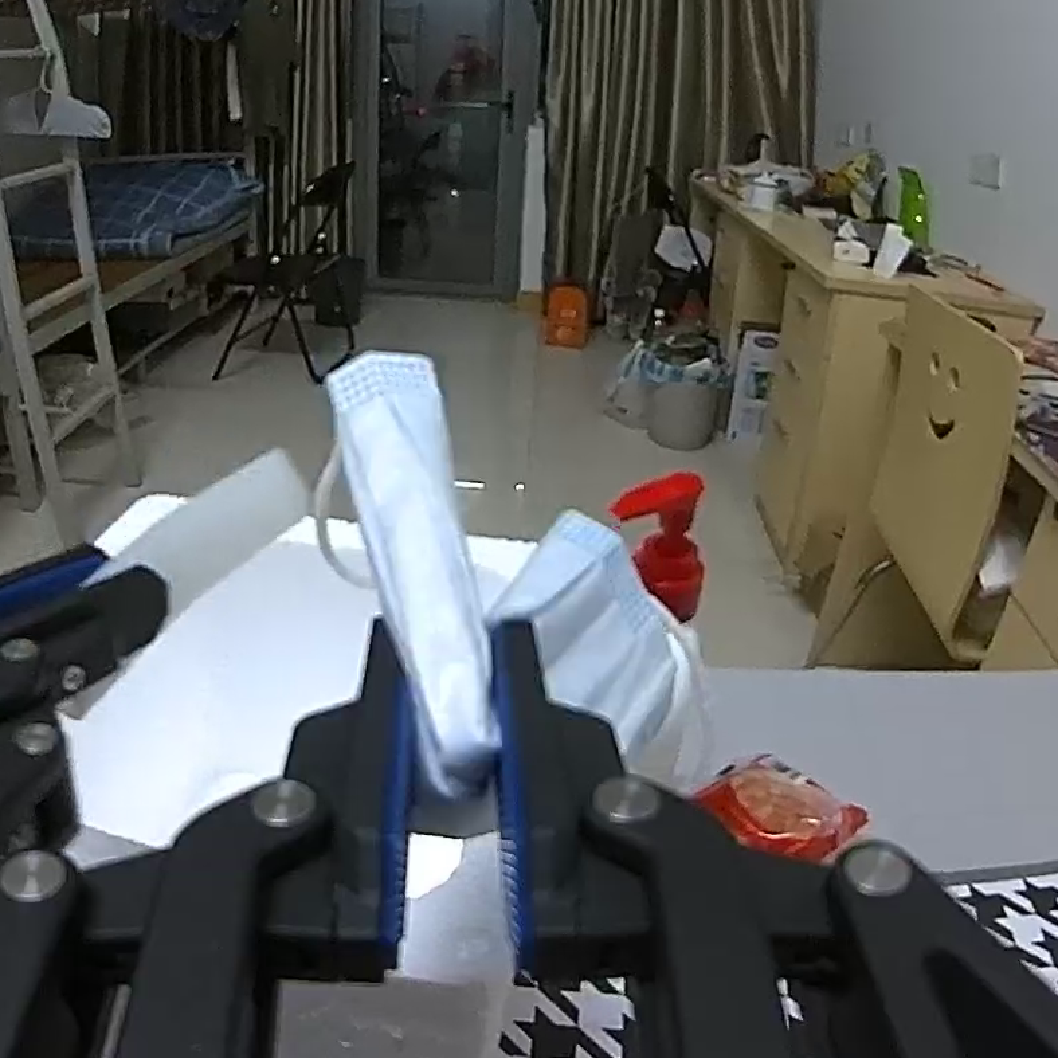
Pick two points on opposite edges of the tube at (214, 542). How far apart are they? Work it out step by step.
Physical size ~ 2.2 cm
Endpoints: (182, 500), (234, 568)
Apparent size = sqrt((234 - 182)**2 + (568 - 500)**2) = 86 px
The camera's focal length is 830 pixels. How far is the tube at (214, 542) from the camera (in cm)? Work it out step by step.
Depth = focal length * physical size / apparent size = 830 * 2.2 / 86 = 21.2 cm
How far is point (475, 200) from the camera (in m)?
3.81
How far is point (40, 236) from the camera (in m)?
2.75
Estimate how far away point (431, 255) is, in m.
3.95
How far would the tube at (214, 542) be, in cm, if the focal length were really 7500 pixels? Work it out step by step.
Depth = focal length * physical size / apparent size = 7500 * 2.2 / 86 = 191.9 cm
